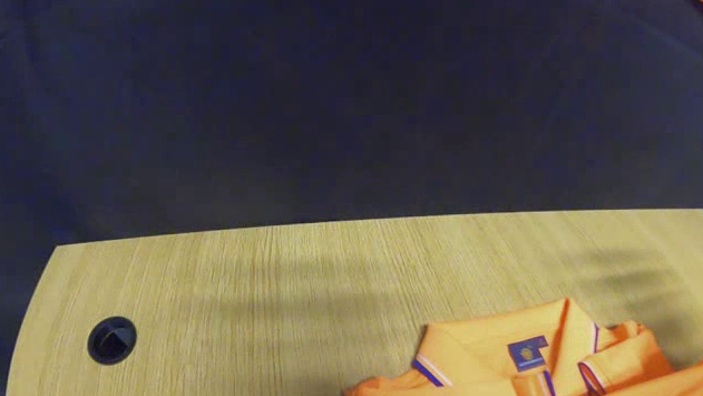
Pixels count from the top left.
nearest pick (the wooden table at pixel (x=195, y=327), the spot at pixel (x=675, y=155)) - The wooden table at pixel (x=195, y=327)
the spot at pixel (x=453, y=161) behind the spot at pixel (x=217, y=141) (depth) - 5cm
measured depth of the collar at pixel (x=525, y=355) - 24cm
deeper object, the spot at pixel (x=113, y=220) vs the spot at pixel (x=681, y=376) - The spot at pixel (x=113, y=220)
the spot at pixel (x=628, y=68) z distance from camera - 27cm
measured distance the collar at pixel (x=525, y=355) to the wooden table at pixel (x=195, y=327) - 28cm
the spot at pixel (x=442, y=127) depth (from camera) - 32cm
